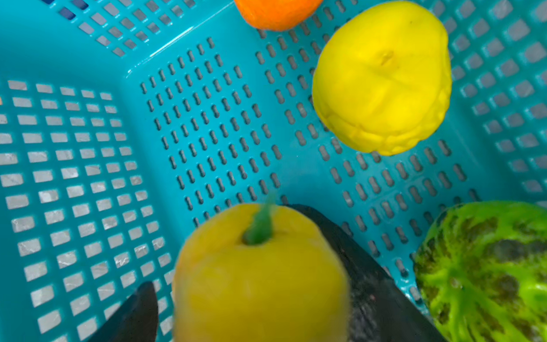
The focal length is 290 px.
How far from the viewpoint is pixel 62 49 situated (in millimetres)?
178

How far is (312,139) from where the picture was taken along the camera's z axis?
191mm

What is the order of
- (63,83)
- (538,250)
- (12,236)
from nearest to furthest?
1. (538,250)
2. (12,236)
3. (63,83)

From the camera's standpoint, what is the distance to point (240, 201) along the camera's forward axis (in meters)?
0.20

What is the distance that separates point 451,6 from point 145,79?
0.667ft

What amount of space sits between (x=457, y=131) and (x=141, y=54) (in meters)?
0.22

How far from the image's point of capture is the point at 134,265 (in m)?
0.18

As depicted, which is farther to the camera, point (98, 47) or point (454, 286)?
point (98, 47)

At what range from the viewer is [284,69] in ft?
0.64

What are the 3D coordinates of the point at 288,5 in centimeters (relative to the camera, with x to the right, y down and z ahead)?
(0.8, -8.6, 15.1)

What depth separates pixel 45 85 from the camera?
0.17 metres

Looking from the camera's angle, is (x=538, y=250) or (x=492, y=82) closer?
(x=538, y=250)

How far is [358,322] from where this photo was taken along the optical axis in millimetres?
135

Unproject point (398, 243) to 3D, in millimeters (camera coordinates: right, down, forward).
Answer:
(74, 38, 183)

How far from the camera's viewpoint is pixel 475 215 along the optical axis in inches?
5.15

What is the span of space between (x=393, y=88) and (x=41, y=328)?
0.18 m

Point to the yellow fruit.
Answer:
(259, 306)

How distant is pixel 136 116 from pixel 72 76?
0.155 feet
